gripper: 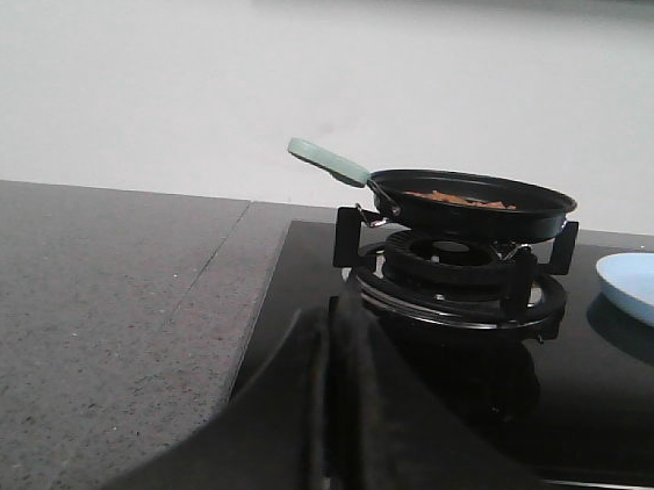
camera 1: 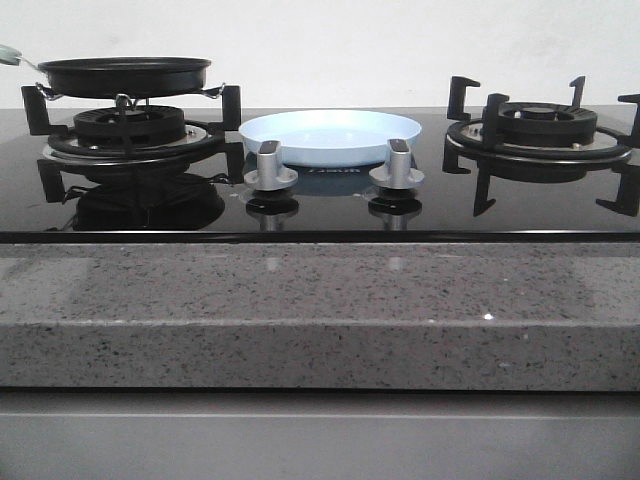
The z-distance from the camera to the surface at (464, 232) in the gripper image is 15.5 inches.
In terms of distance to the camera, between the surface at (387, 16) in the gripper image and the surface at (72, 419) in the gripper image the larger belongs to the surface at (387, 16) in the gripper image.
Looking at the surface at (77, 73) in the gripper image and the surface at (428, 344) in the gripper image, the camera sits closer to the surface at (428, 344) in the gripper image.
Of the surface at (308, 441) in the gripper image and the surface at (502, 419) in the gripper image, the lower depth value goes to the surface at (308, 441) in the gripper image.
